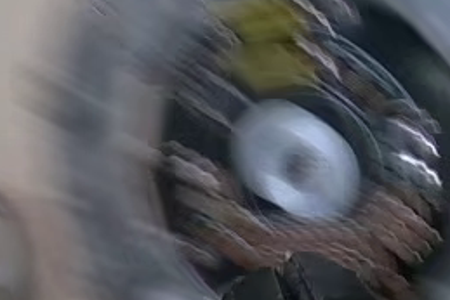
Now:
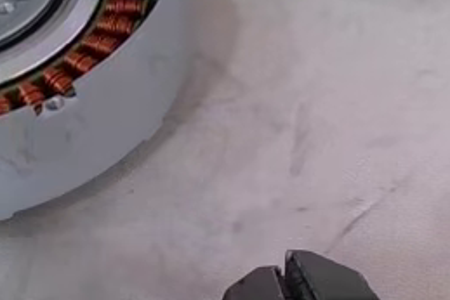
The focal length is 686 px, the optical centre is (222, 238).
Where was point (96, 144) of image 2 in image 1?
out of view
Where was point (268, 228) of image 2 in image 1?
out of view
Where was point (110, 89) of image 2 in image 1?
out of view
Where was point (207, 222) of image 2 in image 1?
out of view
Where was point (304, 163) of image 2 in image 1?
out of view
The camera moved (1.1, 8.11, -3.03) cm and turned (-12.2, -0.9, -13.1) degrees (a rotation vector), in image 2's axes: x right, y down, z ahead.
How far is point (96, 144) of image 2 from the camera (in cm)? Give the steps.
Same point in image 1: out of view, so can't triangulate
Depth ≈ 12.8 cm
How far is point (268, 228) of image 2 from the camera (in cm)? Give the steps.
Same point in image 1: out of view, so can't triangulate
Depth ≈ 13.4 cm
